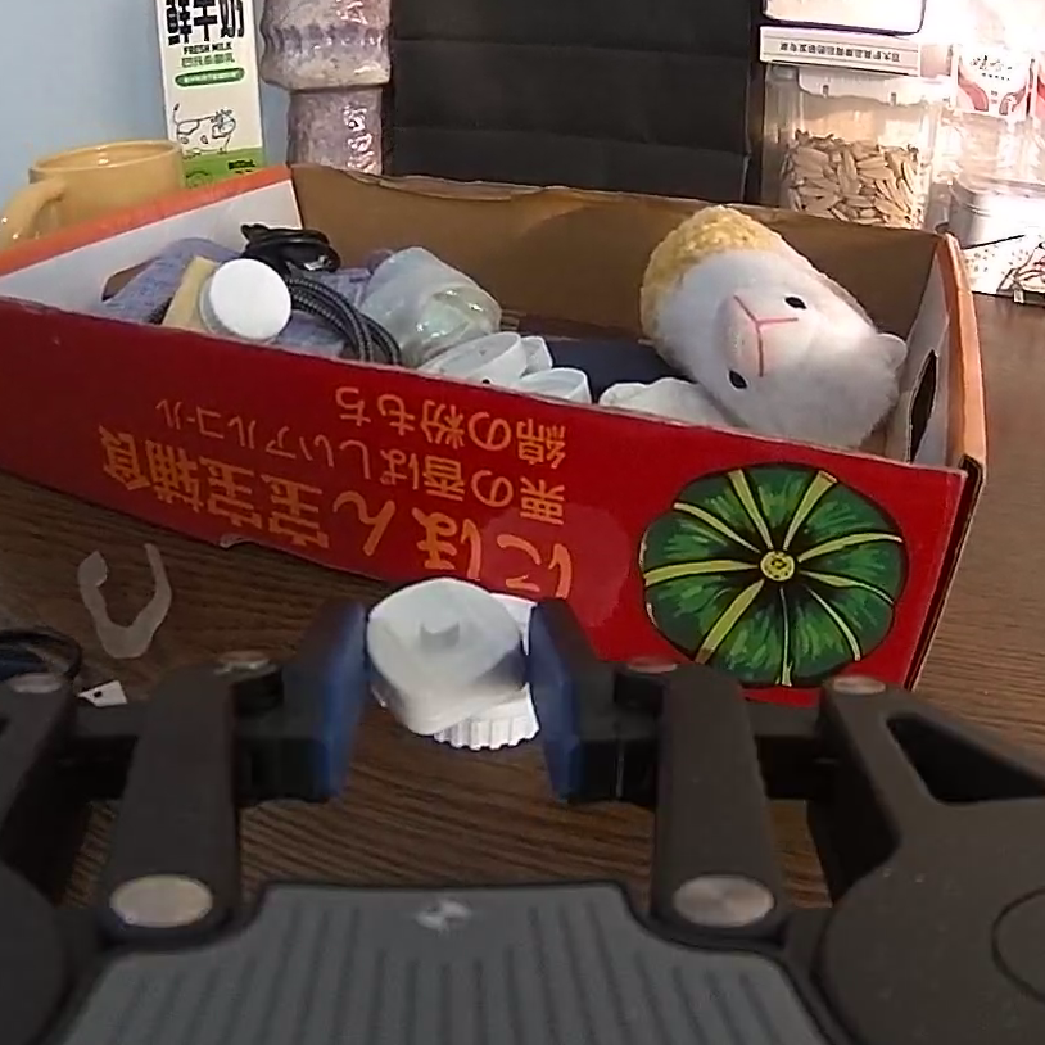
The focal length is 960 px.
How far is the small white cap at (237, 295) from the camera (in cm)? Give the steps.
Real size ≈ 3.0 cm
Edges: (204, 287), (291, 310)
Size in the image = √((291 − 204)² + (310 − 287)²) = 90 px
Depth = focal length × real size / size in the image = 960 × 3.0 / 90 = 32.0 cm
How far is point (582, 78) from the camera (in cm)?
60.6
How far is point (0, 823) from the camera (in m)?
0.063
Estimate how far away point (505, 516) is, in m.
0.220
